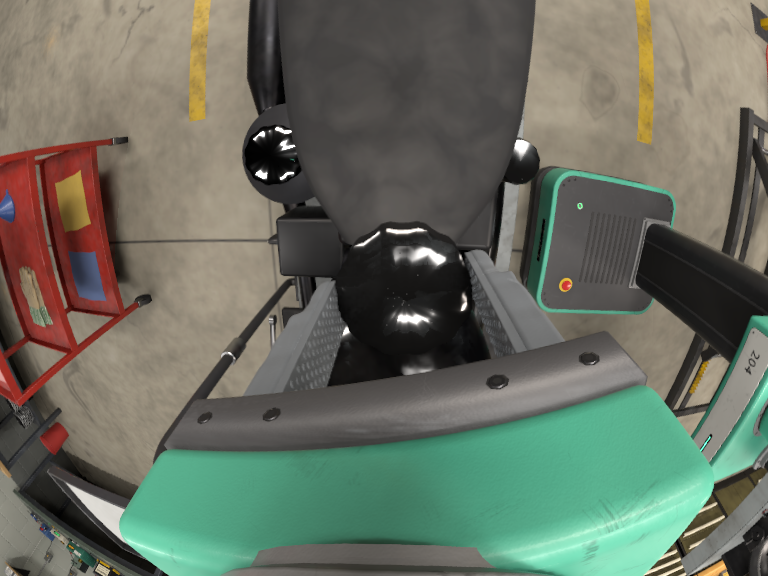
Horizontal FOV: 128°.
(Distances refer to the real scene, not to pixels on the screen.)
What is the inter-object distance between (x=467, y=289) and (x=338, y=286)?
2.55 inches

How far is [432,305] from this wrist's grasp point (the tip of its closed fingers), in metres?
0.023

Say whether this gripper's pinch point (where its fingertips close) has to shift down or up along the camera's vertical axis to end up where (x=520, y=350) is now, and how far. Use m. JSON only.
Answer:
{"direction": "down", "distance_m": 0.018}

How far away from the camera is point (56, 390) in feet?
6.284

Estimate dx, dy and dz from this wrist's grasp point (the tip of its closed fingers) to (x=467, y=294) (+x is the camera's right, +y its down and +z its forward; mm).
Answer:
(31, 4, -16)

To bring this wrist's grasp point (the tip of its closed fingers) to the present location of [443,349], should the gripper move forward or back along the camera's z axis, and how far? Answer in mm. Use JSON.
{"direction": "forward", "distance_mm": 115}

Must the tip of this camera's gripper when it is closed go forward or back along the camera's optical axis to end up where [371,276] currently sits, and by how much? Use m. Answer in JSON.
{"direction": "back", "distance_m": 0.020}

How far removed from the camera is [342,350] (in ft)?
1.001

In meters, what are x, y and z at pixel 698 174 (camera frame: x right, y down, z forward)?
(1.395, -0.503, 1.009)

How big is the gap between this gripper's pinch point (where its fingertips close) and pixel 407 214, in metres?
0.117

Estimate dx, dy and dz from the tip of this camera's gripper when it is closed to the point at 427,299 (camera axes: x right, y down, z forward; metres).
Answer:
(0.011, 0.006, -0.017)

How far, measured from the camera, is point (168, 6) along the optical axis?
887 millimetres

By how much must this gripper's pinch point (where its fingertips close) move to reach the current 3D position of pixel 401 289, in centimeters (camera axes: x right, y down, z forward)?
(-0.2, 0.2, -1.9)

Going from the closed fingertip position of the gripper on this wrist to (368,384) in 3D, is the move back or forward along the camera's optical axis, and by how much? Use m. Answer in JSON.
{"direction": "back", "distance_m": 0.110}

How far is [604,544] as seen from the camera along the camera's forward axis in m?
0.030

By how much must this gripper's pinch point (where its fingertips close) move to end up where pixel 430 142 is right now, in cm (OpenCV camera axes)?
(2.7, -11.7, 7.4)

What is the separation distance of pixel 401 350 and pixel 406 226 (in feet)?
0.217

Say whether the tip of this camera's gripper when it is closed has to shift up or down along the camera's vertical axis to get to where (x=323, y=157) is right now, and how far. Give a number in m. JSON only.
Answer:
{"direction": "up", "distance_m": 0.110}

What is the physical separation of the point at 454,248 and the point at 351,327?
0.221 ft

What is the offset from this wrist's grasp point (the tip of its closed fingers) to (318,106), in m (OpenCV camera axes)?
(-0.065, -0.149, 0.068)
